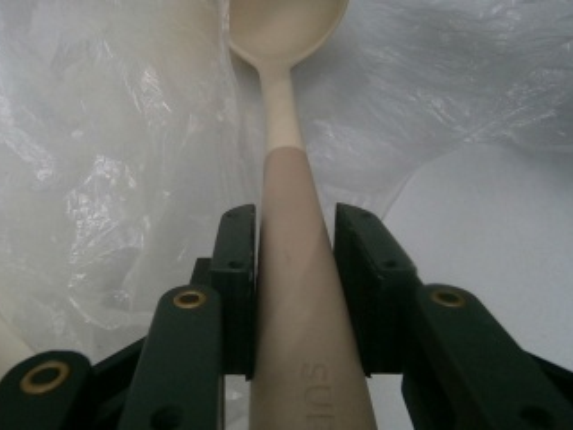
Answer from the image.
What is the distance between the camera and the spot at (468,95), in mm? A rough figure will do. 238
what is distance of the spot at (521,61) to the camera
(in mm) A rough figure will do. 259
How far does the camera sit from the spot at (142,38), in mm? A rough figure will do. 233
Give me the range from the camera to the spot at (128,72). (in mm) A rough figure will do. 220
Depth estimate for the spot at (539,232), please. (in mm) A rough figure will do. 192
